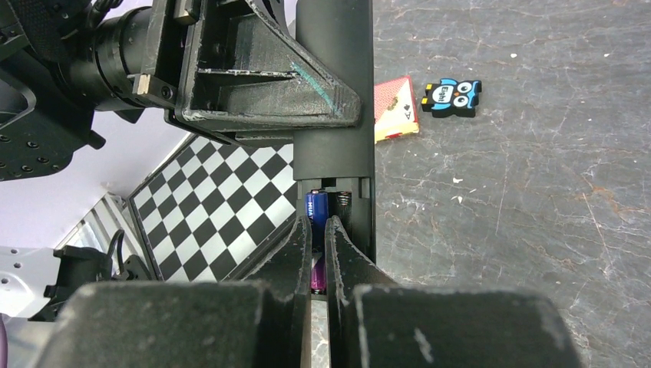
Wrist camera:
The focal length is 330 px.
Input: How far away from the viewer does the spot at (x=432, y=276) sit in centimeters?
Output: Depth: 35.3 centimeters.
Input: closer one? the spot at (x=134, y=250) / the spot at (x=634, y=133)
Output: the spot at (x=634, y=133)
Input: how about the spot at (x=493, y=205), is it farther than 20 centimeters from the camera
Reply YES or NO.
Output: YES
